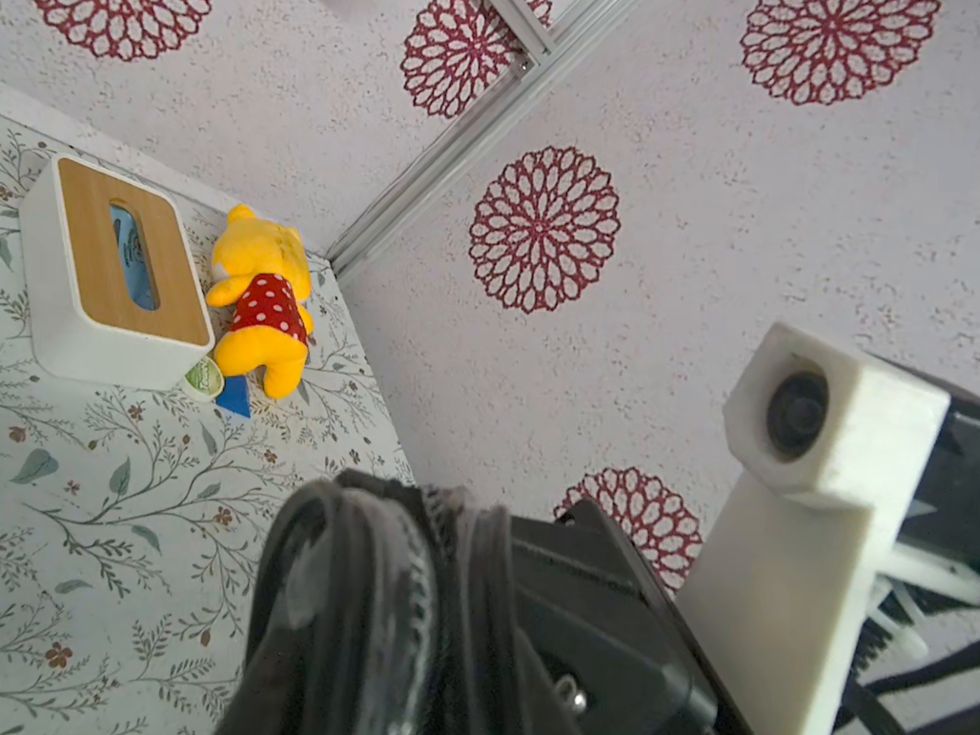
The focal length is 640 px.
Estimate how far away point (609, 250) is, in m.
0.78
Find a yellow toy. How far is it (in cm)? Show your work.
Location: (260, 264)
Edge pixels: (251, 370), (273, 223)
Span in the image = √((273 − 251)² + (370 − 223)²) = 149 px
True span ≈ 15.9 cm
Distance from the camera = focal length × true span / span in the image = 640 × 15.9 / 149 = 68.3 cm
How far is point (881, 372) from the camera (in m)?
0.12
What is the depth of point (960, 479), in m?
0.12
